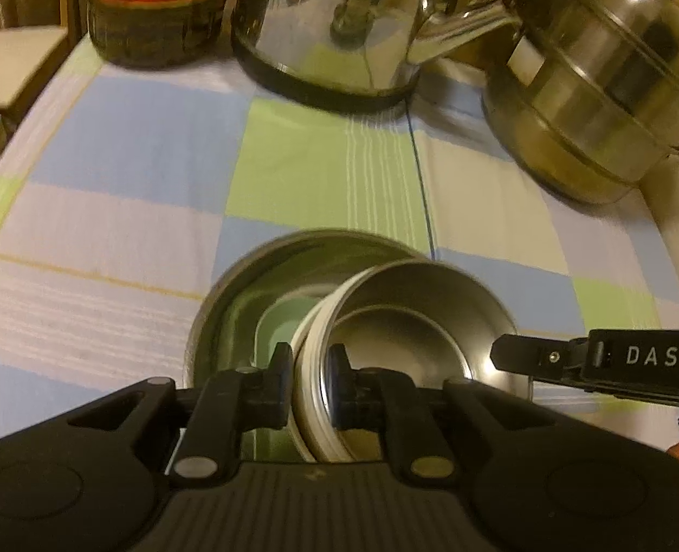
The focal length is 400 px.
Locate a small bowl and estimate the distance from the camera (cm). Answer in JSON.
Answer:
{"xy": [401, 328], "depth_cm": 20.6}

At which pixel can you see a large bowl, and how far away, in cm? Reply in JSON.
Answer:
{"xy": [239, 290], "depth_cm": 24.0}

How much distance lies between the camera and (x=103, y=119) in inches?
11.84

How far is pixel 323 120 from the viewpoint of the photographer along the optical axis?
38.0cm

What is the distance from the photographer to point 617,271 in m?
0.41

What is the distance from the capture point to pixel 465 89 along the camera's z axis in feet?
1.63

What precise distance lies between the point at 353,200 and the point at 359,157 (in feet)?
0.18

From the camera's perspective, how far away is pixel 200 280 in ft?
0.87

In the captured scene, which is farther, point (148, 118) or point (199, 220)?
point (148, 118)

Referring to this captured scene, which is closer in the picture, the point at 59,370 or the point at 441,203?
the point at 59,370

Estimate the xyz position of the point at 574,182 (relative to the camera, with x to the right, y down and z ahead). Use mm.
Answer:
(274, -104, 404)

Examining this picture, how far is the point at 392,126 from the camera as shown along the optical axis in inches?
16.01

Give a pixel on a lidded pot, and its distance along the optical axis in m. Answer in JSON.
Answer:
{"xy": [613, 89], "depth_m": 0.309}

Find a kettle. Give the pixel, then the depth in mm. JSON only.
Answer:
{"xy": [342, 2], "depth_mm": 303}

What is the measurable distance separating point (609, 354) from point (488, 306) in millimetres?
78

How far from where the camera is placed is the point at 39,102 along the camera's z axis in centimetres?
28.7

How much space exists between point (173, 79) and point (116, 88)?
59mm

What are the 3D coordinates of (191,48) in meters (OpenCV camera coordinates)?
(-0.151, -0.234, 0.349)

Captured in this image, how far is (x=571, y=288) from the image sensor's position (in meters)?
0.37

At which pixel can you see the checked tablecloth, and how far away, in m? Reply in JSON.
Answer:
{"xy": [120, 214], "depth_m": 0.267}

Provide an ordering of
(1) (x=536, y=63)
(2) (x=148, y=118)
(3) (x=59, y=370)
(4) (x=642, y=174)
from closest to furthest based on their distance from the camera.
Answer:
(3) (x=59, y=370) → (2) (x=148, y=118) → (1) (x=536, y=63) → (4) (x=642, y=174)

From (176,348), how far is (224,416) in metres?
0.18
